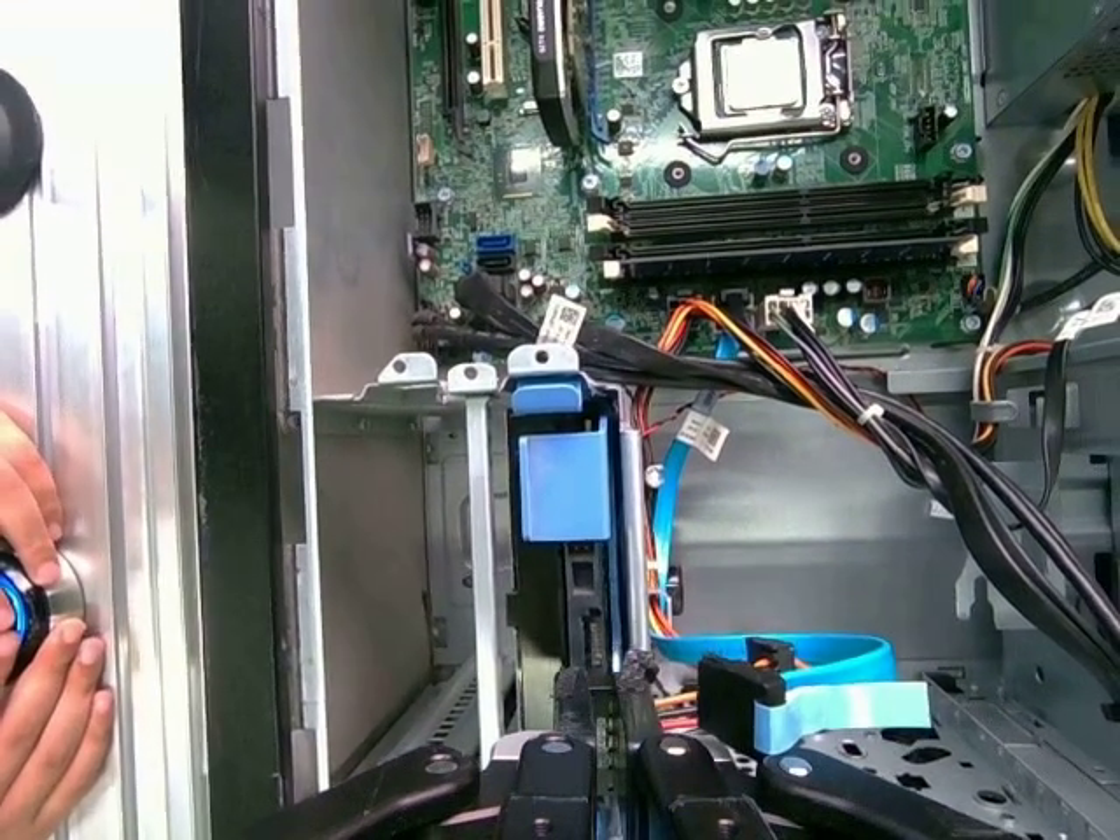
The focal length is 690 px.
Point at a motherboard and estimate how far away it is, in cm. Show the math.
Position in the image: (627, 156)
Edge pixels: (415, 175), (979, 175)
Span in pixels = 979 - 415 = 564 px
Real span ≈ 24.3 cm
Distance from the camera = focal length × real span / span in pixels = 690 × 24.3 / 564 = 29.7 cm
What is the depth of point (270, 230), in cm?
16.4
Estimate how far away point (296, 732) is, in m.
0.164
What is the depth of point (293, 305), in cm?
16.5
